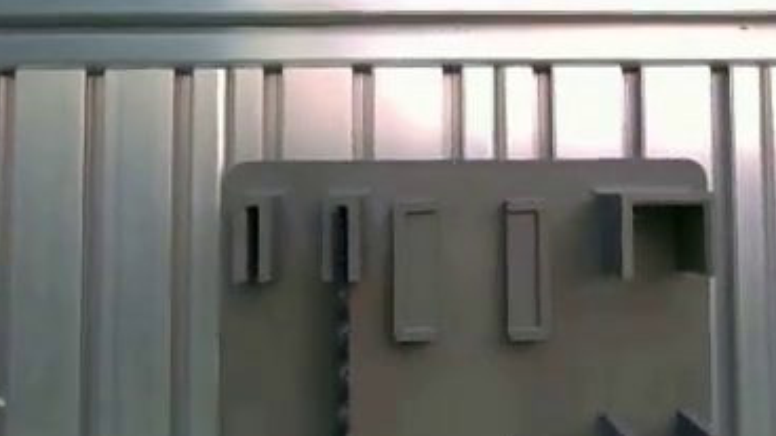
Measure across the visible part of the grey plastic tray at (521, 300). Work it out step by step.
True size ≈ 20.8 cm
Edges: (223, 374), (710, 370)
Size in the image = √((710 - 223)² + (374 - 370)²) = 487 px
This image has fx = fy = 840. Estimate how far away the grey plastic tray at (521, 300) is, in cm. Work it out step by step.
Depth = focal length · true size / size in the image = 840 · 20.8 / 487 = 35.9 cm
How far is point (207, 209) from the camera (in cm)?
36.6
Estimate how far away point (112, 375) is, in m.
0.360
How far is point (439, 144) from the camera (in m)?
0.368
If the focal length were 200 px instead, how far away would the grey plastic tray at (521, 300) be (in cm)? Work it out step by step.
Depth = focal length · true size / size in the image = 200 · 20.8 / 487 = 8.5 cm
